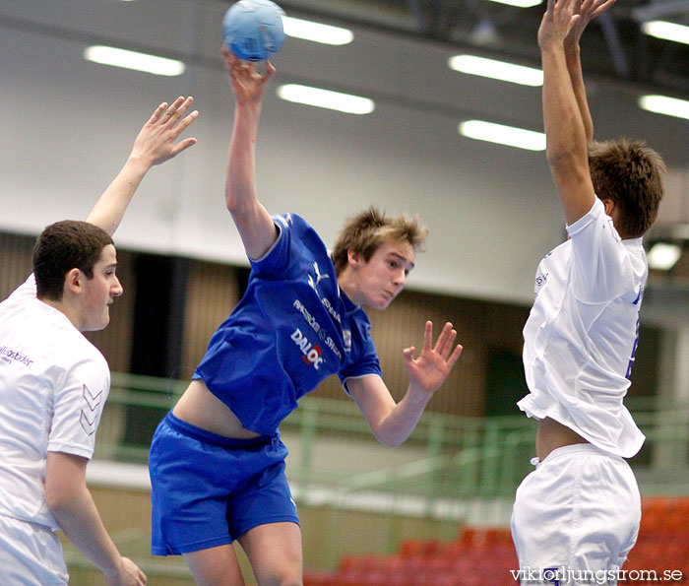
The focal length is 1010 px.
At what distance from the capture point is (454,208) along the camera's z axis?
17016 millimetres

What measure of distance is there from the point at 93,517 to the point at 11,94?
12.4m

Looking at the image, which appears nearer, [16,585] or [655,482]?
[16,585]

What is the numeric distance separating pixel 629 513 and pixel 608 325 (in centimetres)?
60

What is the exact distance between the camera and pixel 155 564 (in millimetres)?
12359

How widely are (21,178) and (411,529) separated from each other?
24.1ft

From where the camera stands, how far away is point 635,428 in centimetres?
341

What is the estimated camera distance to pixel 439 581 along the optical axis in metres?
11.1

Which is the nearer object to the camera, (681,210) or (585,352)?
(585,352)

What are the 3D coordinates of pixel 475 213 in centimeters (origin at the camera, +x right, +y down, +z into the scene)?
(225, -136, 1720)

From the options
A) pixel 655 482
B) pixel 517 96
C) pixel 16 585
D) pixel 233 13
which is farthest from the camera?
pixel 517 96

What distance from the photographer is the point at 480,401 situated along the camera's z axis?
18.5 metres

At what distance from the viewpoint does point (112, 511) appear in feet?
42.6

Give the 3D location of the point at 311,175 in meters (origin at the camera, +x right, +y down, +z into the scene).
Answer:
(-0.53, -1.88, 16.20)

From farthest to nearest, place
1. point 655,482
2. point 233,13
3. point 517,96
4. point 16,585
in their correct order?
point 517,96 > point 655,482 > point 233,13 > point 16,585

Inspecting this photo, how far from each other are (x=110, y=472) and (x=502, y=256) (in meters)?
7.80

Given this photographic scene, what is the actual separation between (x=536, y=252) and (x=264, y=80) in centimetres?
1444

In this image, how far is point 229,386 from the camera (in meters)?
3.80

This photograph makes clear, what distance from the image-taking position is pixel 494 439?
14.6 m

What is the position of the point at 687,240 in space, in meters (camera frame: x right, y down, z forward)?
(5.31, -0.81, 15.59)

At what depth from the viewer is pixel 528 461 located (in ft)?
44.9

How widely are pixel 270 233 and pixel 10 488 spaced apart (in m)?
1.27

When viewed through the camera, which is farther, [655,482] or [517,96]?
[517,96]
